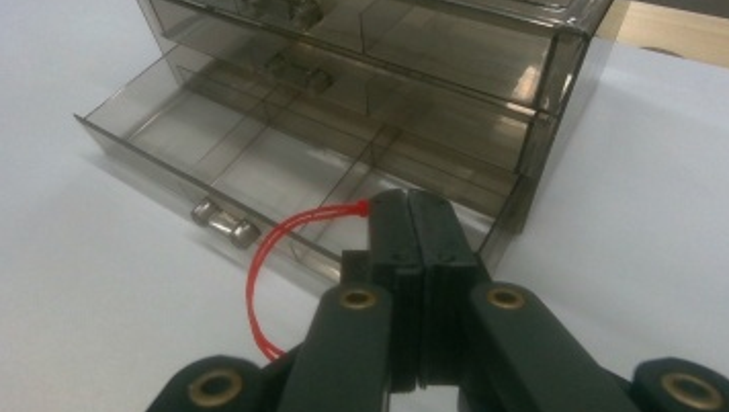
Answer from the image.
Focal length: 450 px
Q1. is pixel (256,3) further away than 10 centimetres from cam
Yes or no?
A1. Yes

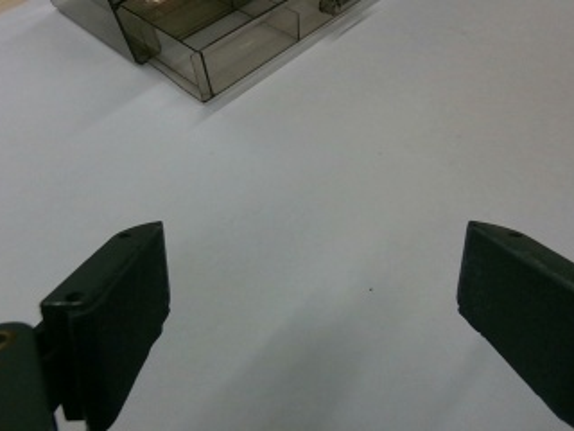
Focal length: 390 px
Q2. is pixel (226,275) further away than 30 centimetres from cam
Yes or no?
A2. No

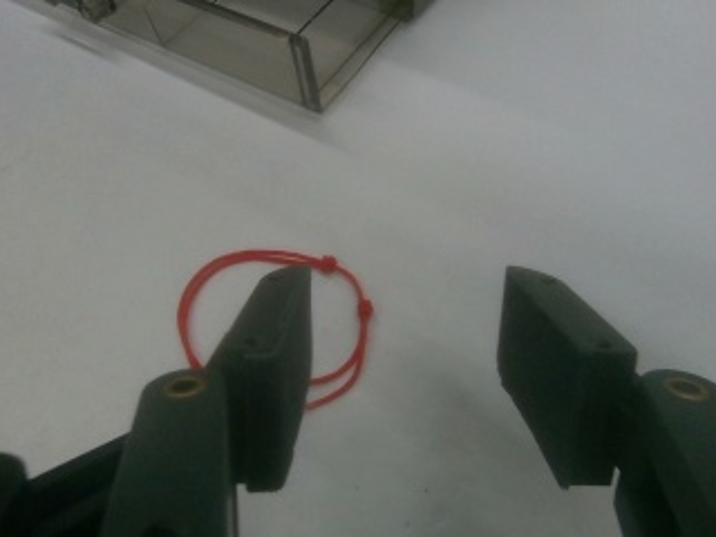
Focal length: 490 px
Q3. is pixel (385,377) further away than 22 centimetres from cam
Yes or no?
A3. No

